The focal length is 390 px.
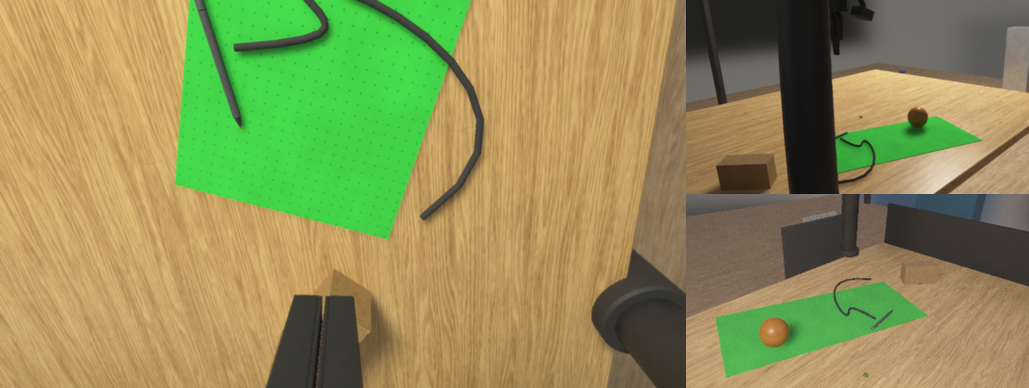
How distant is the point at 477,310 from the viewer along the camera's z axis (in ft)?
1.420

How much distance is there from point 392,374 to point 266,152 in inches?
12.34

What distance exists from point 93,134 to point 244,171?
153mm

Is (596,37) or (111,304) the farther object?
(111,304)

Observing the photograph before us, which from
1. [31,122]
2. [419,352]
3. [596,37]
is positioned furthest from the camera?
[419,352]

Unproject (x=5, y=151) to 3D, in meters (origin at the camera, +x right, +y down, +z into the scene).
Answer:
(-0.346, -0.044, 0.397)

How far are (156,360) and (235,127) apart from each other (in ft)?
1.105

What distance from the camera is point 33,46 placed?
353 mm

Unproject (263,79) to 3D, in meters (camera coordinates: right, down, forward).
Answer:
(-0.072, -0.103, 0.348)

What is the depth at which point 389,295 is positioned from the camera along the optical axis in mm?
434

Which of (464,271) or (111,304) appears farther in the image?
(111,304)

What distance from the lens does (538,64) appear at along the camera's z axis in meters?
0.329

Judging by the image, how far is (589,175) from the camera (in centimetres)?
36.3

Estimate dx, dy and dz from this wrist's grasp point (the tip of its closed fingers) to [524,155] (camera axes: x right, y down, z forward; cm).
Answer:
(17.4, -6.5, 26.1)

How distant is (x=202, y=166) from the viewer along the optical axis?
0.385m

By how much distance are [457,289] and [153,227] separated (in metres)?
0.338

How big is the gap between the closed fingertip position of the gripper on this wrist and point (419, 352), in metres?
0.410

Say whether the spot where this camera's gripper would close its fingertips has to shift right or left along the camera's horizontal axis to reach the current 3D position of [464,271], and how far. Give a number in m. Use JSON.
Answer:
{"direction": "right", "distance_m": 0.134}

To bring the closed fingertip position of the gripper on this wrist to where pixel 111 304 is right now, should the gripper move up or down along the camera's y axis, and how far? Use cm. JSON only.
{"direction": "down", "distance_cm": 10.4}

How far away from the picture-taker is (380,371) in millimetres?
480

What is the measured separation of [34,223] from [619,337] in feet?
2.092

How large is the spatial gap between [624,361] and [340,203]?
1.654 metres

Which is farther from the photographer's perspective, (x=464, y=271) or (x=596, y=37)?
(x=464, y=271)

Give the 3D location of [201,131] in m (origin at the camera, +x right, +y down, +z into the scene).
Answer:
(-0.136, -0.059, 0.372)

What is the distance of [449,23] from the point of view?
12.58 inches

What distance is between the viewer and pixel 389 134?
1.179 ft

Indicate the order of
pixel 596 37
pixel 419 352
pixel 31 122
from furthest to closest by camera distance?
pixel 419 352 → pixel 31 122 → pixel 596 37
